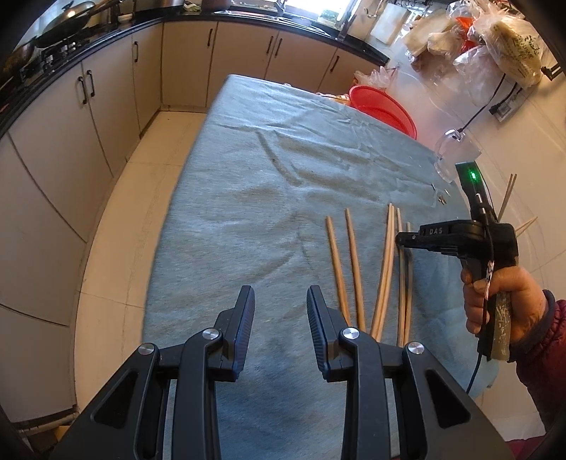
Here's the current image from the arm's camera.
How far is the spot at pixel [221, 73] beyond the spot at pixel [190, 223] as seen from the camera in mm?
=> 902
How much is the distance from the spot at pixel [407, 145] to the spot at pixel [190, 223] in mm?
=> 566
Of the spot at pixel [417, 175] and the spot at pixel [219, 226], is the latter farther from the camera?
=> nope
